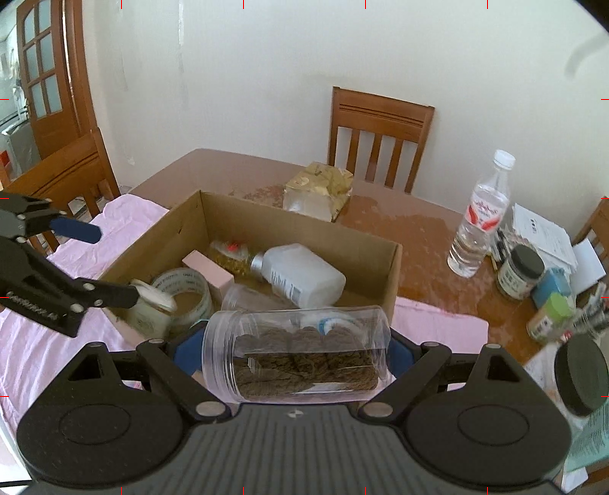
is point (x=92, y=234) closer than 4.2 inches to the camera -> No
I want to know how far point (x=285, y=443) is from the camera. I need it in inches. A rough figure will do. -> 2
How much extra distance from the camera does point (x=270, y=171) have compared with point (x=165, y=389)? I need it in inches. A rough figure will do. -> 23
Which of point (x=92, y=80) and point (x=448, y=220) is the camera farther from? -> point (x=92, y=80)
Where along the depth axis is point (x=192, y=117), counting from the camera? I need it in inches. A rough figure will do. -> 49
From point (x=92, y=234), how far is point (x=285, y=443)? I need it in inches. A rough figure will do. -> 11
